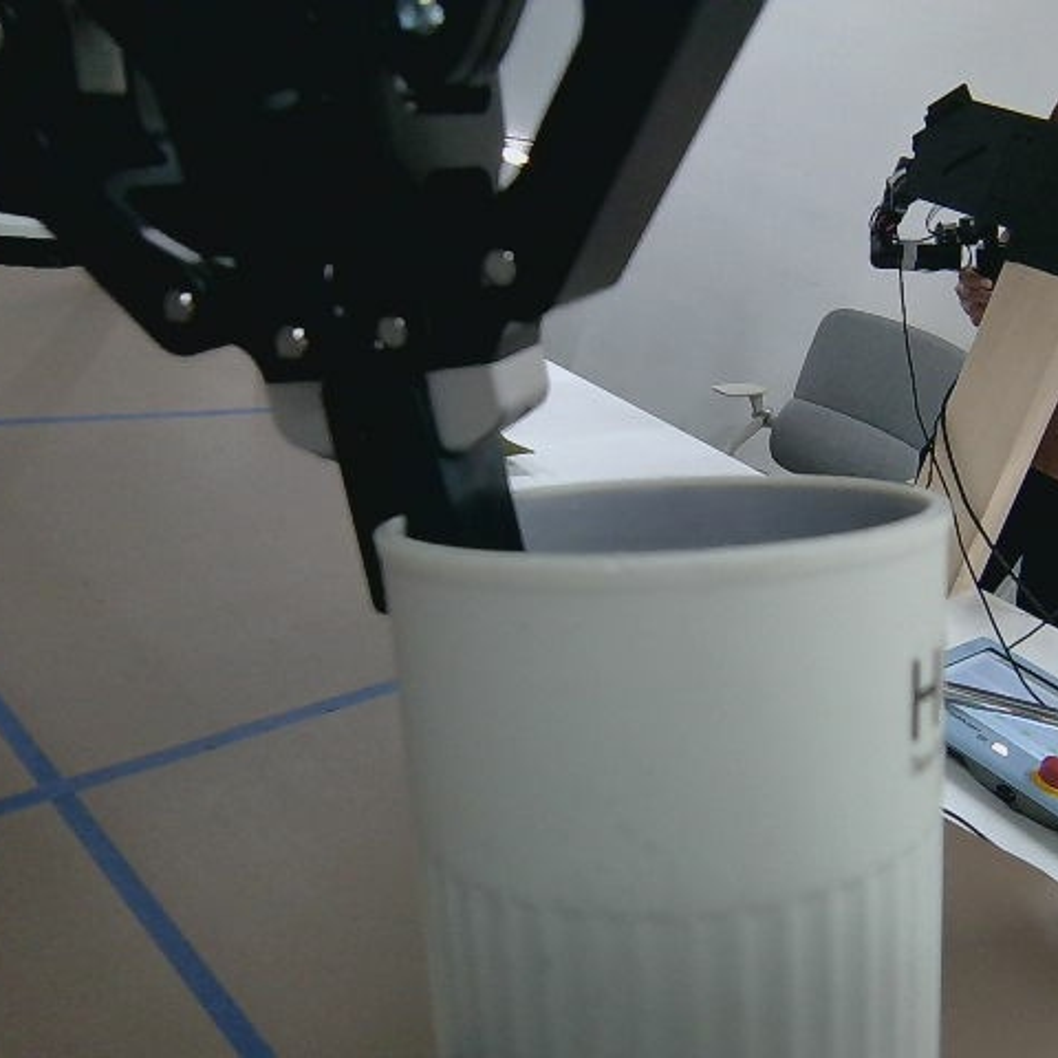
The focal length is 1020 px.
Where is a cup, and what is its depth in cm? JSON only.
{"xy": [677, 704], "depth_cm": 13.2}
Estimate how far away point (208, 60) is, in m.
0.155
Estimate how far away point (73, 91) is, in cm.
16.5
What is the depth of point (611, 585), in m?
0.129
